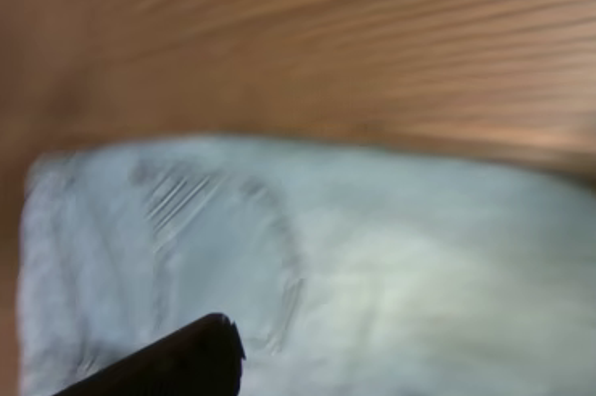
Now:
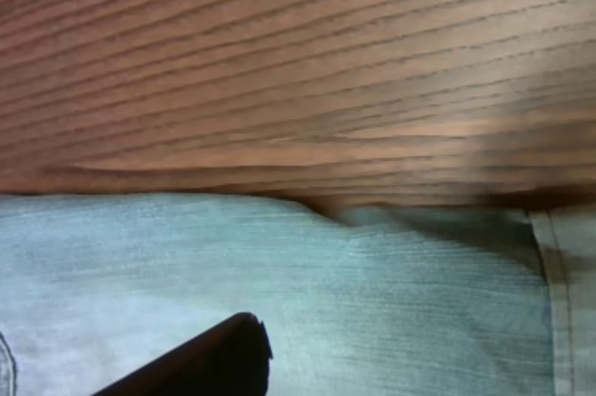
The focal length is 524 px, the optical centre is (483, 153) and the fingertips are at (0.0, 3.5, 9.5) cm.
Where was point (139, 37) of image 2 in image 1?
[458, 30]
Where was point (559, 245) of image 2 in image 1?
out of view
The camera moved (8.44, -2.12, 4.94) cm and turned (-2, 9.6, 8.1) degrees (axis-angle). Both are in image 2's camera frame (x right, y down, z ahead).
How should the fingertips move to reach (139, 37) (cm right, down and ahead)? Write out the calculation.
Match in image 1: (458, 30)
Lens distortion: small
With the camera's turn undone = (458, 30) rotated by (2, -9.6, -8.1) degrees = (349, 18)
Shift in x = 349 - 139 = 210 px
Pixels from centre = 349 - 483 = -134 px
Depth = (focal length × move right - pixels from centre × move ahead) / shift = (524 × 8.44 - (-134) × 4.94) / 210 = (4422.56 - (-661.96)) / 210 = 5084.52 / 210 = 24.2 cm
Right of the camera ≈ -16.1 cm
Down from the camera ≈ -5.4 cm
From the fingertips = (right, down, depth) - fingertips = (-16.1, -5.4, 24.2) - (0.0, 3.5, 9.5) = (-16.1, -8.9, 14.7) cm
Is that point where the fingertips would close? no
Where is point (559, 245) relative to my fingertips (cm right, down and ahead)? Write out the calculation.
Match in image 1: out of view, so can't triangulate
Estimated depth ≈ 21.7 cm
Right of the camera = (x - centre x) × depth / focal length = (559 - 483) × 21.7 / 524 = 3.1 cm
Down from the camera = (y - centre y) × depth / focal length = (245 - 153) × 21.7 / 524 = 3.8 cm
From the fingertips = (right, down, depth) - fingertips = (3.1, 3.8, 21.7) - (0.0, 3.5, 9.5) = (3.1, 0.3, 12.2) cm
Is that point where the fingertips would close? no
